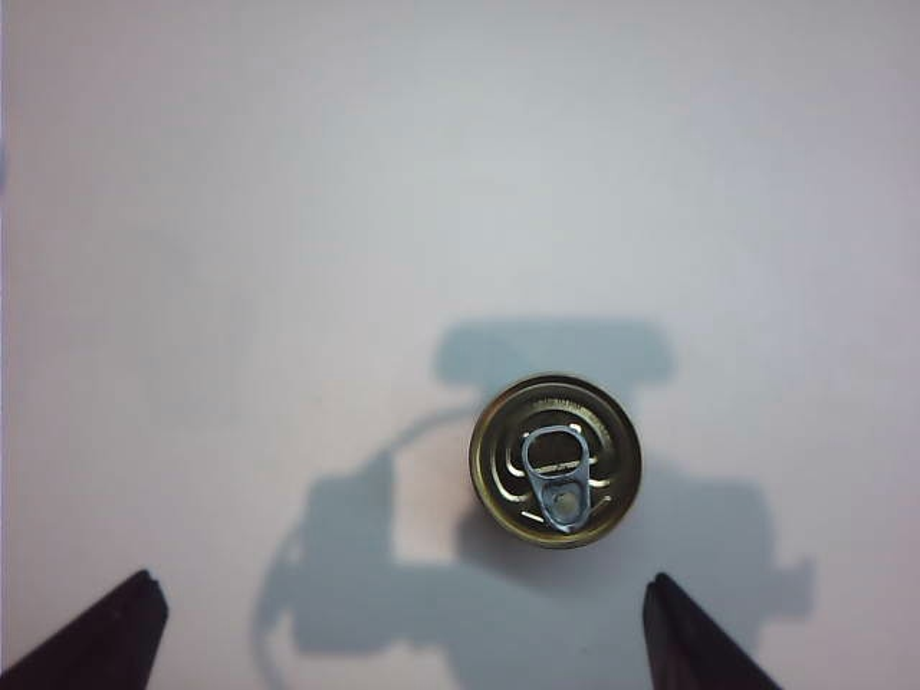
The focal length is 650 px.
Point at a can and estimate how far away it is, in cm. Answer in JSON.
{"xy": [554, 444], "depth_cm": 20.5}
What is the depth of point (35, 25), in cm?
27.8
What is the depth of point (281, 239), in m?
0.258
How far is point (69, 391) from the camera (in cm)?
25.1
